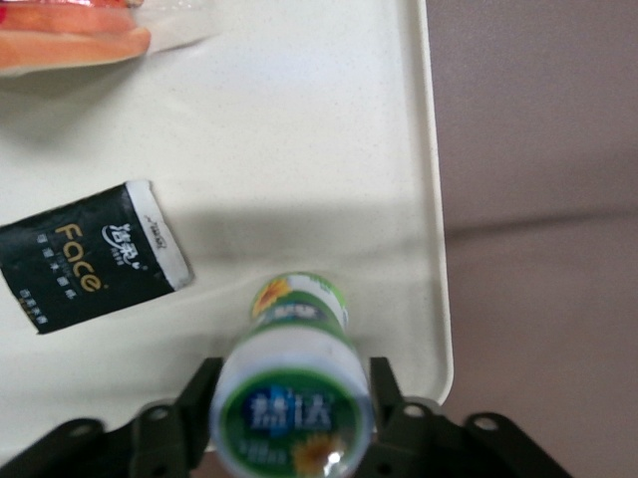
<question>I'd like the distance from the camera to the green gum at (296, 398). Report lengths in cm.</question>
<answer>12.0</answer>
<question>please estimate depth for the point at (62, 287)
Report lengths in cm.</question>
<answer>17.4</answer>
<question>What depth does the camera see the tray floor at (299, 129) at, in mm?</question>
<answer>183</answer>
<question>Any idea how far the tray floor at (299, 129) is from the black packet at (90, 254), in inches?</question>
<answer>4.4</answer>
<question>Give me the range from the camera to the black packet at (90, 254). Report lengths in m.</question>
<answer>0.170</answer>
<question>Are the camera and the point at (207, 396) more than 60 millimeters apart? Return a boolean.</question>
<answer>True</answer>
